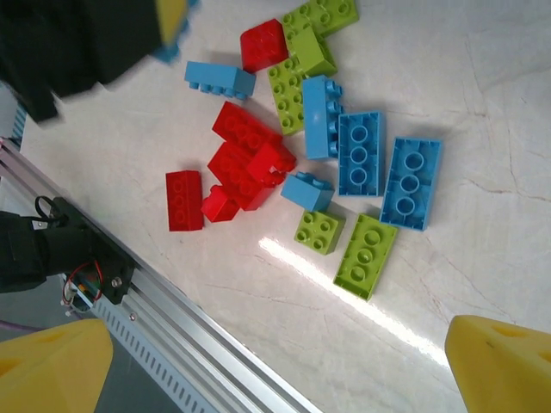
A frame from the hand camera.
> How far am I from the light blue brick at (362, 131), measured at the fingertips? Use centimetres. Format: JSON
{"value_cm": 20.1}
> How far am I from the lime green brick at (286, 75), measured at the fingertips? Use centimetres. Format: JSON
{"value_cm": 25.8}
